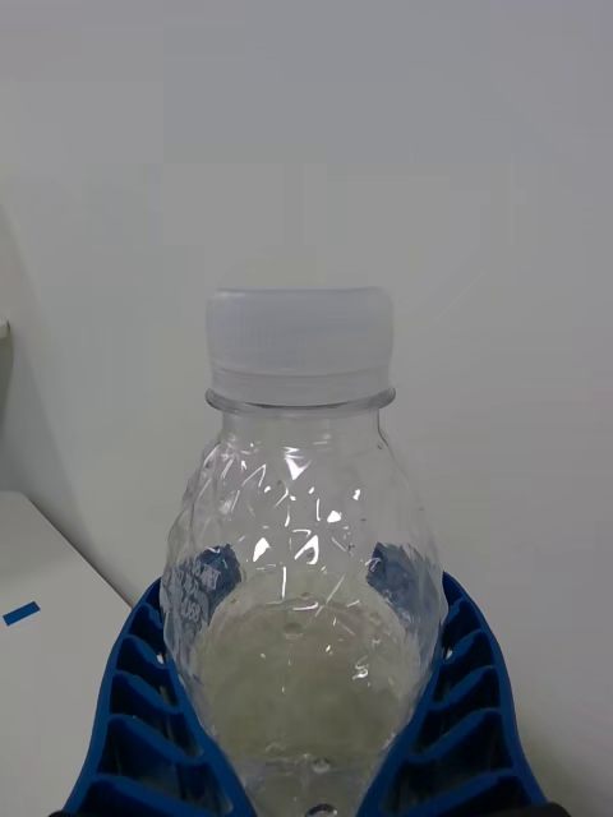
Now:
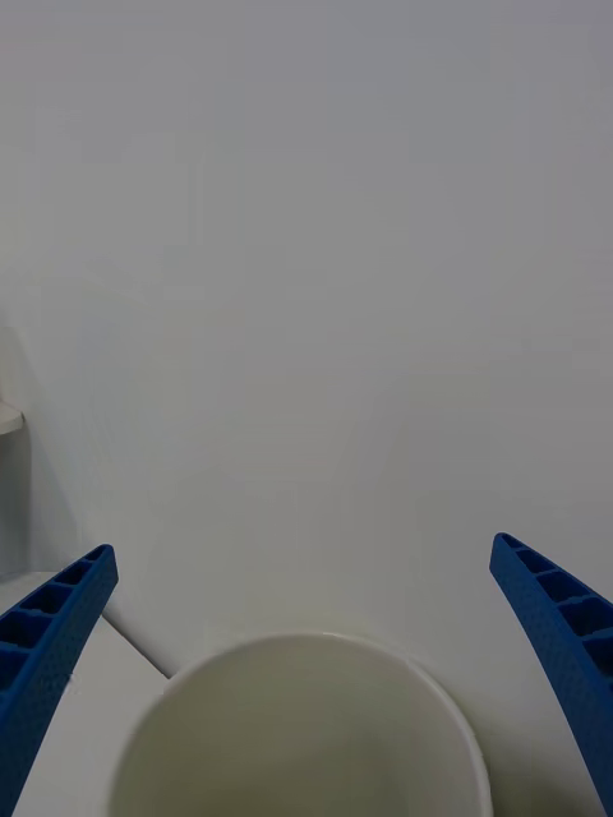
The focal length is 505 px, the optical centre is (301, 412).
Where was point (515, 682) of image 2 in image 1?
[552, 682]
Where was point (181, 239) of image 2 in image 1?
[249, 159]
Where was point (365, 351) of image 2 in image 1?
[459, 319]
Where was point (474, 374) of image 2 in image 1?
[590, 364]
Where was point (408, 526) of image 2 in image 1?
[465, 511]
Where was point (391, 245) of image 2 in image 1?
[521, 205]
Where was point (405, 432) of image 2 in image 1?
[487, 413]
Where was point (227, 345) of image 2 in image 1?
[285, 288]
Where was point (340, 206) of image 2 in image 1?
[465, 150]
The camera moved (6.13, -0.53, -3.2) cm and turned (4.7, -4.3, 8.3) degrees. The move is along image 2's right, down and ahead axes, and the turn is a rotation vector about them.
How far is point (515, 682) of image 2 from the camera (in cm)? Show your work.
Match in image 1: (552, 682)
Lens distortion: small
With the camera's turn undone = (552, 682) rotated by (-4.7, 4.3, -8.3) degrees = (658, 705)
Shift in x = 658 - 515 = 143 px
Pixels from centre = 658 - 301 = 357 px
Depth = (focal length · move right - pixels from centre · move ahead) / shift = (505 · 6.13 - 357 · (-3.2)) / 143 = (3095.65 - (-1142.4)) / 143 = 4238.05 / 143 = 29.6 cm
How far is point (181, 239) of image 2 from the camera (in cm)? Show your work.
Match in image 1: (249, 159)
Lens distortion: small
With the camera's turn undone = (249, 159) rotated by (-4.7, 4.3, -8.3) degrees = (257, 217)
Shift in x = 257 - 181 = 76 px
Pixels from centre = 257 - 301 = -44 px
Depth = (focal length · move right - pixels from centre · move ahead) / shift = (505 · 6.13 - (-44) · (-3.2)) / 76 = (3095.65 - 140.8) / 76 = 2954.85 / 76 = 38.9 cm
